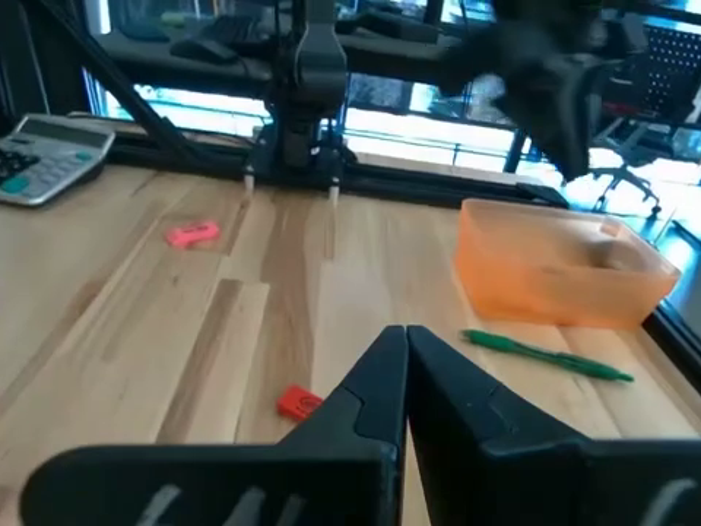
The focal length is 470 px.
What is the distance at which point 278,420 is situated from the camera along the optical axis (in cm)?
29.9

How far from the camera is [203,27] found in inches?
40.10

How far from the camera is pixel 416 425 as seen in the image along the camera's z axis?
89 mm

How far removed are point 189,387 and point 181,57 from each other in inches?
30.54

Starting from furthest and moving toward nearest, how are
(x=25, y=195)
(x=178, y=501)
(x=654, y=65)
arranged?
(x=654, y=65) > (x=25, y=195) > (x=178, y=501)

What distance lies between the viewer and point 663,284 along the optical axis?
0.41 metres

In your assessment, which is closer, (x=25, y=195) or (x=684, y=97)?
(x=25, y=195)

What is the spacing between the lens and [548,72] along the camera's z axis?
11.43 inches

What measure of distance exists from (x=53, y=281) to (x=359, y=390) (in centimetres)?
39.3

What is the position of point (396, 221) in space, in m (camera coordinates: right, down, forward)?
(0.056, -0.050, 0.572)

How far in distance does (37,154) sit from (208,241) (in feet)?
0.77

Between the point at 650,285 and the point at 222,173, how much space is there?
0.49 meters

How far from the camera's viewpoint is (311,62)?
20.44 inches

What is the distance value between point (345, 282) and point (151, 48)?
743 millimetres

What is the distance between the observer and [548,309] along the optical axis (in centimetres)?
42.4

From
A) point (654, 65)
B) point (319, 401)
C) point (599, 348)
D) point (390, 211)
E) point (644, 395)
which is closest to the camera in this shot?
point (319, 401)

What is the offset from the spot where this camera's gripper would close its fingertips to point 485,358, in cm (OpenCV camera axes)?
(9.6, 5.9, 26.9)

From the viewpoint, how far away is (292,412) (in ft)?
0.99

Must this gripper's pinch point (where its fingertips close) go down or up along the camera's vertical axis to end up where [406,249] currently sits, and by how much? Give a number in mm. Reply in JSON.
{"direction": "up", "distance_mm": 34}

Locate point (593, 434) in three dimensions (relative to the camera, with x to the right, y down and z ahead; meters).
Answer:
(0.171, 0.121, 0.324)

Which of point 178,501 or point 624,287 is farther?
point 624,287

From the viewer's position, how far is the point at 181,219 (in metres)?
0.50

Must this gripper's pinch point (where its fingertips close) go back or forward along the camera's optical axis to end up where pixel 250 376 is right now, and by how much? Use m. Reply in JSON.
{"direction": "forward", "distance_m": 0.219}

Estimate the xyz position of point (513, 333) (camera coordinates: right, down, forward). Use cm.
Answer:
(14.4, 6.3, 41.2)

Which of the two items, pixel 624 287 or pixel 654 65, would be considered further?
pixel 654 65

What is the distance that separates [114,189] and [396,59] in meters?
0.60

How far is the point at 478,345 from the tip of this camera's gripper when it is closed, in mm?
302
